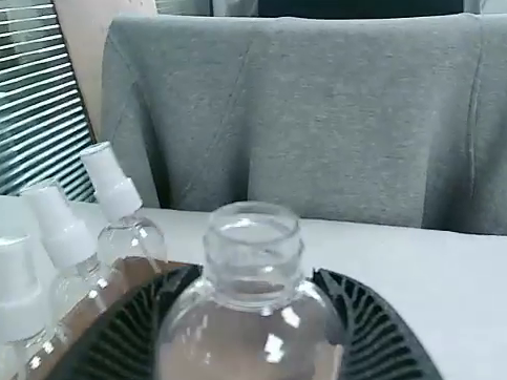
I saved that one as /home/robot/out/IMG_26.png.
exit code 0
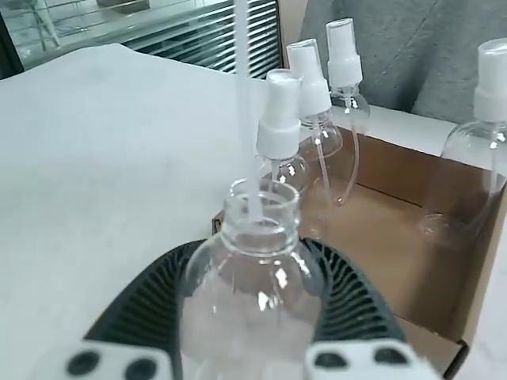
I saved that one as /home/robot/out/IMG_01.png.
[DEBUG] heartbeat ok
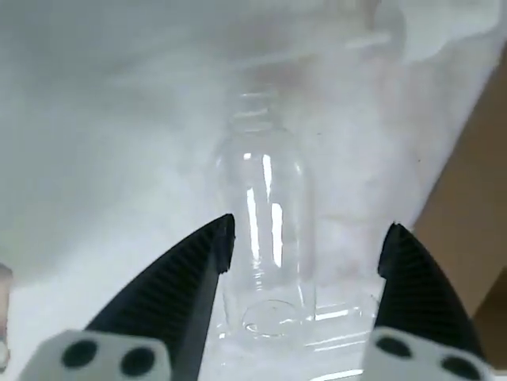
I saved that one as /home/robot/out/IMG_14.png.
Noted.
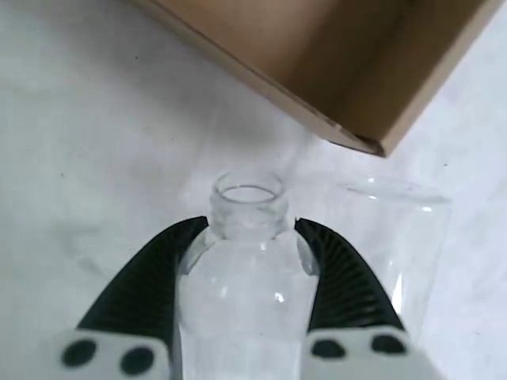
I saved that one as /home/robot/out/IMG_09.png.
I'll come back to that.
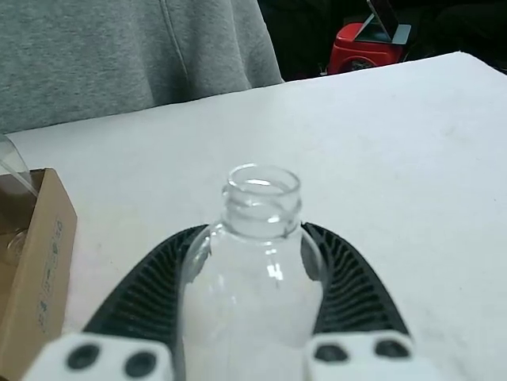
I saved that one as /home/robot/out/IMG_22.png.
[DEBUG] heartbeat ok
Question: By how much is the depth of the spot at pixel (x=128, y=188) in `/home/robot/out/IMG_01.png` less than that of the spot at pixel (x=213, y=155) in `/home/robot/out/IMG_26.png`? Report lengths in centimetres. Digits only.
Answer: 17.9

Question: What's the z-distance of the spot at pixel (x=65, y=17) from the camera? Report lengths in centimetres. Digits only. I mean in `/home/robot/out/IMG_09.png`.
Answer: 13.0

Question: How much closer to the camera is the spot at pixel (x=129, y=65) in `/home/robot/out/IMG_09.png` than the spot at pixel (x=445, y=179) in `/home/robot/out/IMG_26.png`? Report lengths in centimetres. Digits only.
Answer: 36.2

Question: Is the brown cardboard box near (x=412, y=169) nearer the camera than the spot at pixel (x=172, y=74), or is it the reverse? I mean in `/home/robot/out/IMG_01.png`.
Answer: brown cardboard box near (x=412, y=169)

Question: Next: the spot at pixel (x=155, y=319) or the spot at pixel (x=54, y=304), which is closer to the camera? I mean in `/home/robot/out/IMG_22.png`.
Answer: spot at pixel (x=155, y=319)

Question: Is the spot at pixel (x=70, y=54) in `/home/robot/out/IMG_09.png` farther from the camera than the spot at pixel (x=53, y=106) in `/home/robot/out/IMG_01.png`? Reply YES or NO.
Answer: NO

